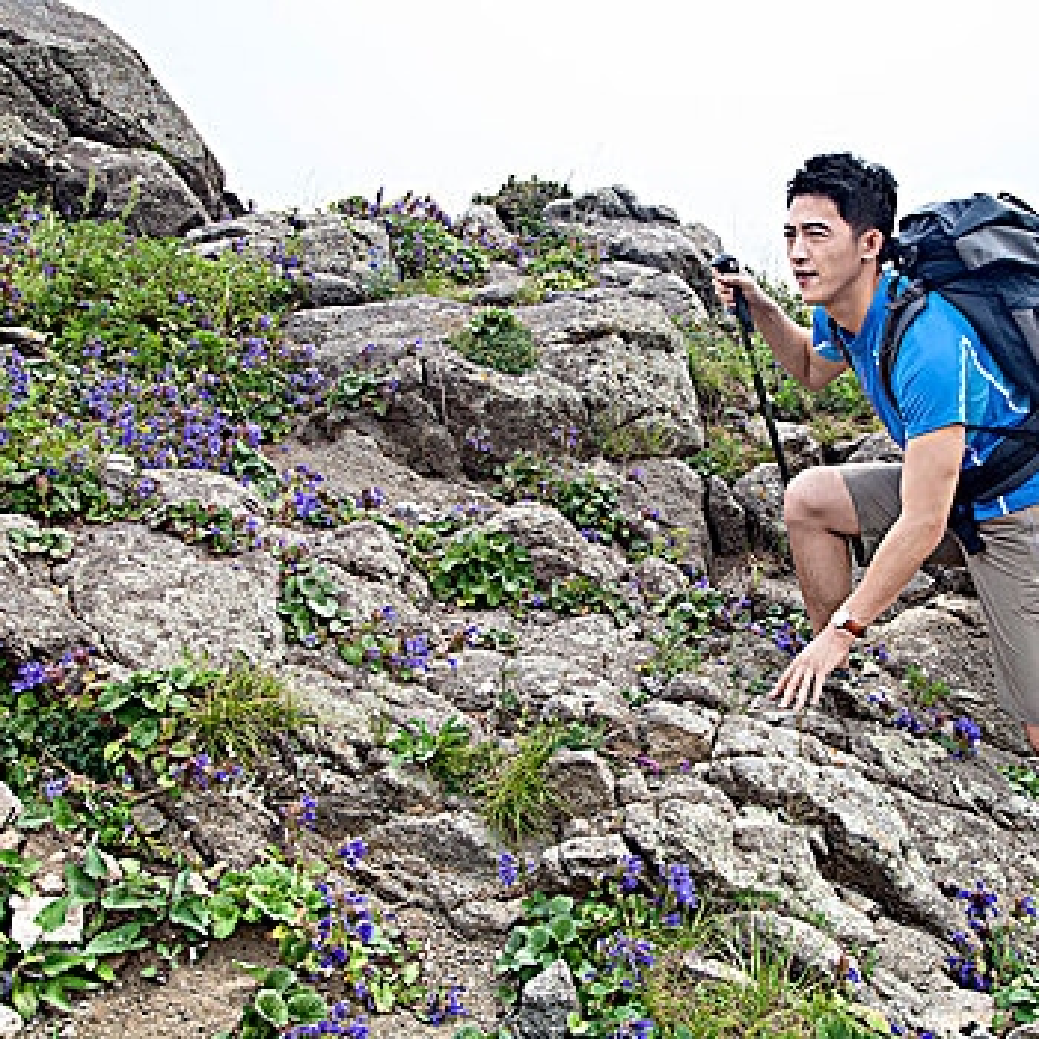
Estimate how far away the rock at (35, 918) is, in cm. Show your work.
Edges: (9, 921), (84, 921)
Real span ≈ 25.8 cm
Apparent span = 84 - 9 = 75 px
Focal length ≈ 1010 px
Depth = focal length × real span / apparent span = 1010 × 25.8 / 75 = 347.4 cm
